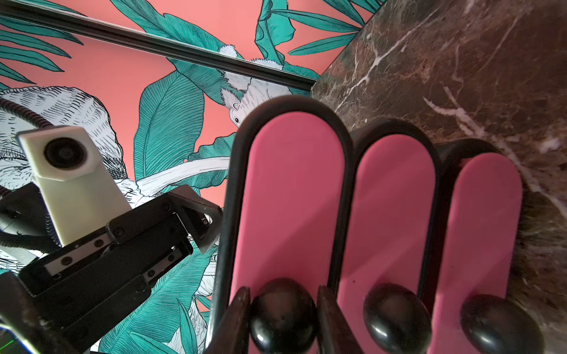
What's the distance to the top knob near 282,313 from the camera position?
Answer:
I'd estimate 0.081 m.
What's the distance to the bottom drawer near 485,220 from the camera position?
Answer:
I'd estimate 0.116 m.
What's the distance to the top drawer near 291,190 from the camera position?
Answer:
I'd estimate 0.099 m.
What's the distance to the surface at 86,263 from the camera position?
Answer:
I'd estimate 0.143 m.
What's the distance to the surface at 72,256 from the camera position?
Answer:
I'd estimate 0.139 m.
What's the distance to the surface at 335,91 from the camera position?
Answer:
I'd estimate 0.446 m.
